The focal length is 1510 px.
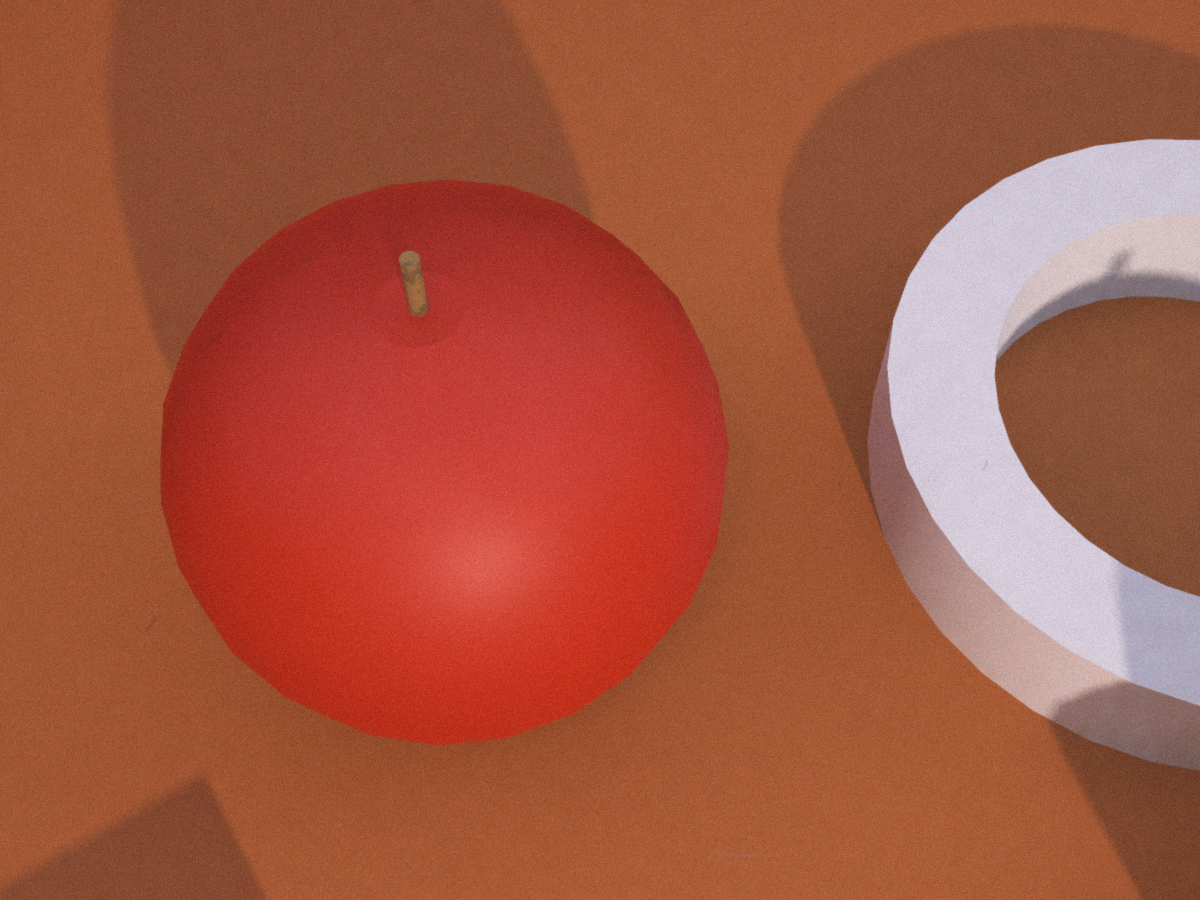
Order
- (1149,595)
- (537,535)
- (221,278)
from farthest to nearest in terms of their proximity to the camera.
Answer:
1. (221,278)
2. (1149,595)
3. (537,535)

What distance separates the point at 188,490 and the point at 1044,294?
0.16m

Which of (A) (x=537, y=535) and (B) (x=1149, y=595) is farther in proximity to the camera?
(B) (x=1149, y=595)

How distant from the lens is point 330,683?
0.20 meters

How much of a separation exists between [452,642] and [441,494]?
0.02 metres

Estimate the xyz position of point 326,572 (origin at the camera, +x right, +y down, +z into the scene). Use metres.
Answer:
(-0.034, 0.015, 0.188)

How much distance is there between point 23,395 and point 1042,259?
0.605 feet

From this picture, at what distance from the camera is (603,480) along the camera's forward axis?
0.629ft

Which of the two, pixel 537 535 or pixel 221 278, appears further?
pixel 221 278

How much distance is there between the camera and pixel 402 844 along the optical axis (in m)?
0.23

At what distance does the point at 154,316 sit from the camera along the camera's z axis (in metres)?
0.29

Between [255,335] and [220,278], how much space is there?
0.10m

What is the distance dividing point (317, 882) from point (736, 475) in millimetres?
98

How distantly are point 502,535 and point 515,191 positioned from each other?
0.06 metres

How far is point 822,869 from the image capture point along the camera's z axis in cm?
23.1

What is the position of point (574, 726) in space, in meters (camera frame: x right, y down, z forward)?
(-0.004, 0.045, 0.244)

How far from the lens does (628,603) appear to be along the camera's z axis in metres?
0.20

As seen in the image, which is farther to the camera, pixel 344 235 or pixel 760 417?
pixel 760 417

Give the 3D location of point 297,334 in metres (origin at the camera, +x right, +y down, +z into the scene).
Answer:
(-0.039, -0.015, 0.193)

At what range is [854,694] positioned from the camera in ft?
0.81

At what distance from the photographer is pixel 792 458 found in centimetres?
26.9

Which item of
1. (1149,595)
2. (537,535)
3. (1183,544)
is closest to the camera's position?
(537,535)

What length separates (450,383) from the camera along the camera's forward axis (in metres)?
0.19
